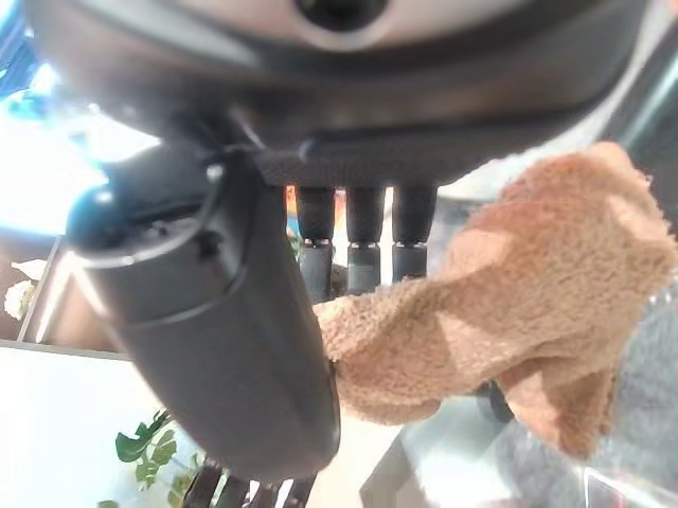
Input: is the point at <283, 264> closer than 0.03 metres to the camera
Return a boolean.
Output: false
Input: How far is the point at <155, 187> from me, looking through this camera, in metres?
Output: 0.049 metres
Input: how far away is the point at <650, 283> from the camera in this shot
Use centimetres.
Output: 8.3 centimetres
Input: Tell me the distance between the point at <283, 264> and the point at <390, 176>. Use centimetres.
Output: 3.1 centimetres
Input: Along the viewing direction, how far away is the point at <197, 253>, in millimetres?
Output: 48 millimetres
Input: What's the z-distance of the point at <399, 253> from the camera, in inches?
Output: 5.5 inches
